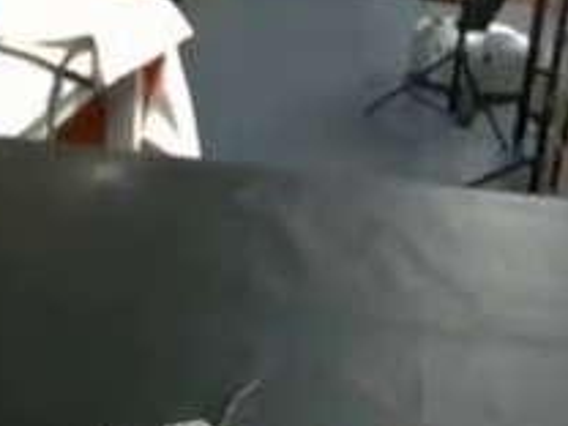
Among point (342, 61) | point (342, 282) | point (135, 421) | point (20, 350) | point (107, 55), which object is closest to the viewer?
point (135, 421)

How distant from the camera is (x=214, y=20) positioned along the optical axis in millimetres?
4781

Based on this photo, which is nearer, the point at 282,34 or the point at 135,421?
the point at 135,421

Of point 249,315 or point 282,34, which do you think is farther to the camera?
point 282,34

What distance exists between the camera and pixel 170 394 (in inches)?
15.59

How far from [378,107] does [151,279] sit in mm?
3192

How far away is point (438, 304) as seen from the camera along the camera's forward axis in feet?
1.575

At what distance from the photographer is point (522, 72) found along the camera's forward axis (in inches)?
150.61

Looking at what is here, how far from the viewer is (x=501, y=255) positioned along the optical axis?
1.762ft

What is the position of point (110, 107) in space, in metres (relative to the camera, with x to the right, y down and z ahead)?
(-0.222, -0.139, 1.212)

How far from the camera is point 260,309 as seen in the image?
46.5 cm

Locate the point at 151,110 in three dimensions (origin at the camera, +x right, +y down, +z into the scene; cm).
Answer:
(-17.5, -14.0, 125.0)

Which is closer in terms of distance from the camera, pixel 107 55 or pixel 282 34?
pixel 107 55

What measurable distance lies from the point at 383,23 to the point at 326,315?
4.819 metres

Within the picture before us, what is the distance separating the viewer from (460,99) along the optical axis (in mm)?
3755

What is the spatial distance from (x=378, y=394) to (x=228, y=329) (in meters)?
0.086

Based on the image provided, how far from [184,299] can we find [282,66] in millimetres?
3659

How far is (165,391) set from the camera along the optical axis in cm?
39.8

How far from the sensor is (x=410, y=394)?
1.324 ft

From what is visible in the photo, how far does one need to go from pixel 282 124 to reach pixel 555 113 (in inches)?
58.04

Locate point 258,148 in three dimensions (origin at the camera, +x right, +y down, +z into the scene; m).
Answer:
(-0.076, -0.220, 3.083)

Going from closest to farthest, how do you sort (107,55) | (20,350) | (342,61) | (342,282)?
1. (20,350)
2. (342,282)
3. (107,55)
4. (342,61)

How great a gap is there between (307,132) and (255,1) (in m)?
2.277
